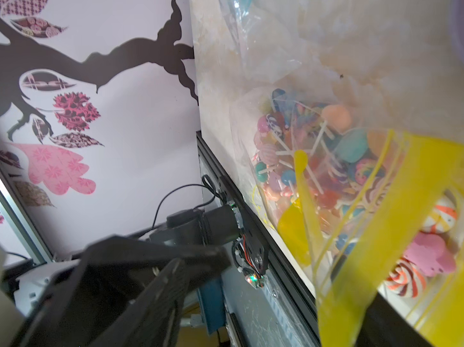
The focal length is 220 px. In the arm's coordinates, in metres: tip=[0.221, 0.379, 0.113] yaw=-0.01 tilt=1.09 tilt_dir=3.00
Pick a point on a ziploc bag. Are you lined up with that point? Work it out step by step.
Ziploc bag: at (354, 185)
Going straight down, the gripper lands at: (401, 206)
Gap right in the picture ~ -0.027 m
Gap up in the picture ~ 0.005 m
Picture right, in the arm's axes = (cos(yaw), sin(yaw)) = (cos(-0.01), sin(-0.01)) = (1.000, -0.010)
Picture up, in the arm's axes = (-sin(yaw), cos(yaw)) = (0.010, 1.000)
Move = gap right * picture right + gap up * picture up = -0.027 * (1.000, -0.010) + 0.005 * (0.010, 1.000) = (-0.027, 0.005) m
New position = tip + move = (0.221, 0.379) + (-0.027, 0.005) = (0.194, 0.384) m
Distance to move = sqrt((-0.027)**2 + 0.005**2) = 0.027 m
Lined up (within 0.02 m)? 0.027 >= 0.02, so no
